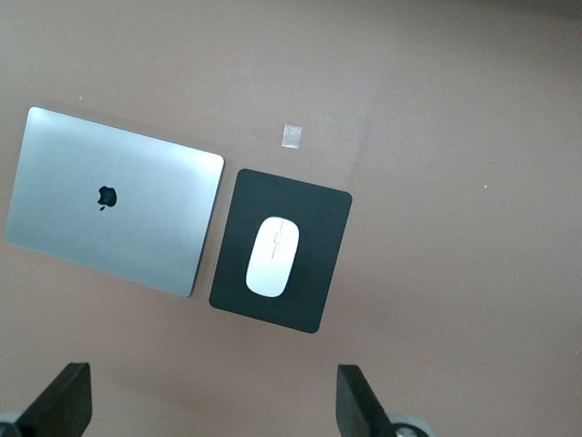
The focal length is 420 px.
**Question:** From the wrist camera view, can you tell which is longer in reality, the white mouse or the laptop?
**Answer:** The laptop.

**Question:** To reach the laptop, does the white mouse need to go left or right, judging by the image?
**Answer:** Left.

